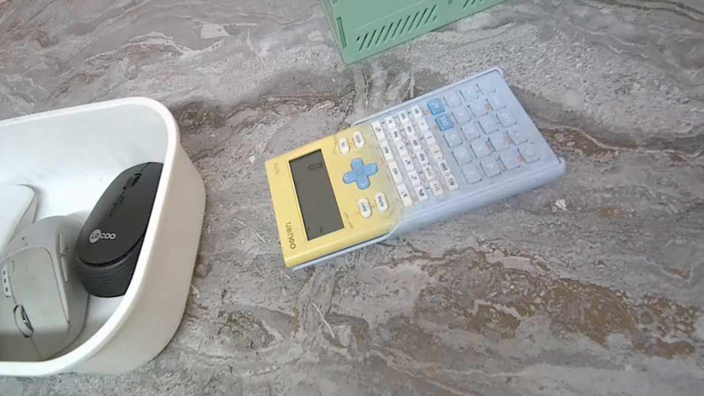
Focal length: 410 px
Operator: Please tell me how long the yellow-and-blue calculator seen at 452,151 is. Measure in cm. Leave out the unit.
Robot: 16.3
